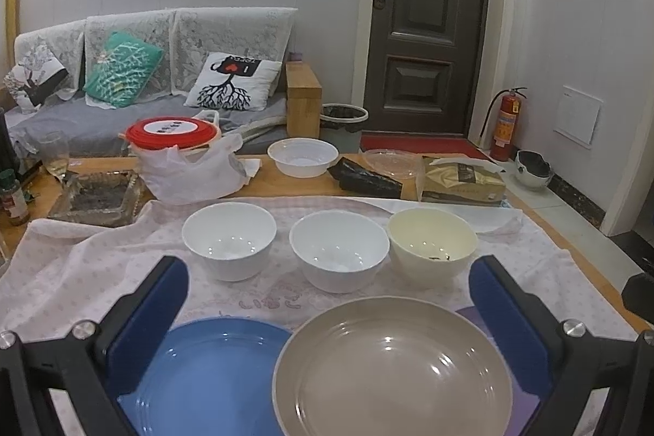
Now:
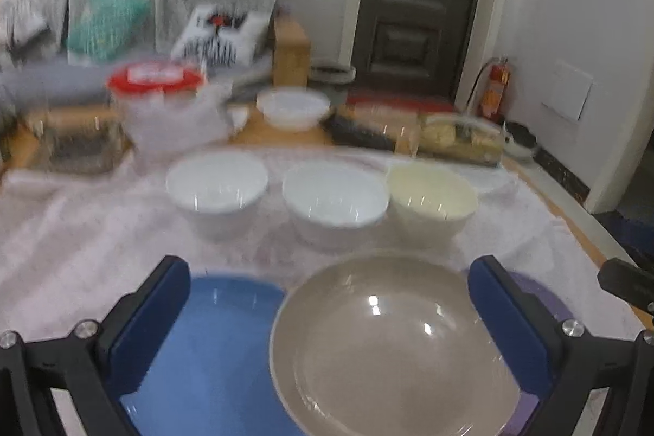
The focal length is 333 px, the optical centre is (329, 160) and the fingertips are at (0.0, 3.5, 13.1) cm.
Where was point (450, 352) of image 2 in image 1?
[443, 387]
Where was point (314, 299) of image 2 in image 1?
[317, 338]
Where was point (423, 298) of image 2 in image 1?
[420, 337]
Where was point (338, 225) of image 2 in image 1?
[343, 270]
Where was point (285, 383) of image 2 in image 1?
[286, 413]
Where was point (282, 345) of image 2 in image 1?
[285, 379]
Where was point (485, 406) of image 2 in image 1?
out of view
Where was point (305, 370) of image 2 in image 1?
[306, 402]
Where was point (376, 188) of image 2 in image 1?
[379, 234]
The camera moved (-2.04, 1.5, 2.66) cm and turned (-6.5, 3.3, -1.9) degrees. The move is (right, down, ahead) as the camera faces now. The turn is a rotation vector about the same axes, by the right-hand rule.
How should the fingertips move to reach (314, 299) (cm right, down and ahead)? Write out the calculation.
Same point in image 1: (317, 338)
Lens distortion: too large to triangulate
Estimated depth ≈ 26.4 cm
Right of the camera ≈ -1.2 cm
Down from the camera ≈ 11.7 cm
Offset = (right, down, depth) − fingertips = (-1.2, 11.7, 26.4) − (0.0, 3.5, 13.1) = (-1.2, 8.2, 13.3) cm
Is that point where the fingertips would close? no
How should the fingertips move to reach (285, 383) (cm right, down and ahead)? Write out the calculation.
Same point in image 1: (286, 413)
Lens distortion: too large to triangulate
Estimated depth ≈ 18.7 cm
Right of the camera ≈ -3.0 cm
Down from the camera ≈ 15.1 cm
Offset = (right, down, depth) − fingertips = (-3.0, 15.1, 18.7) − (0.0, 3.5, 13.1) = (-3.0, 11.6, 5.6) cm
Is that point where the fingertips would close? no
